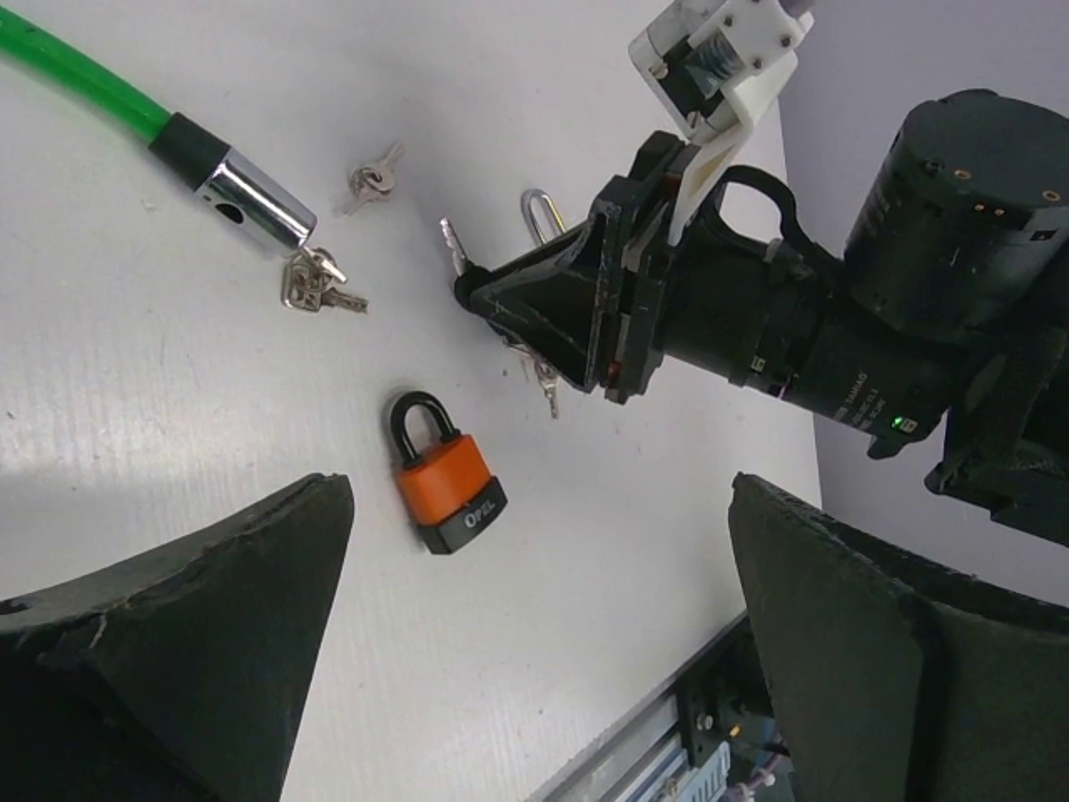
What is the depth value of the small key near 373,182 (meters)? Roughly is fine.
0.30 meters.
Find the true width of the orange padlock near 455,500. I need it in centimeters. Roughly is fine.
4 centimeters.
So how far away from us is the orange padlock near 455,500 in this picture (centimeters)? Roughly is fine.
30 centimeters.
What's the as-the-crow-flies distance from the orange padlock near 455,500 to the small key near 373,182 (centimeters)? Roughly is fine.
15 centimeters.
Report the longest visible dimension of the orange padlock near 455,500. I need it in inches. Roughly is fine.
3 inches.
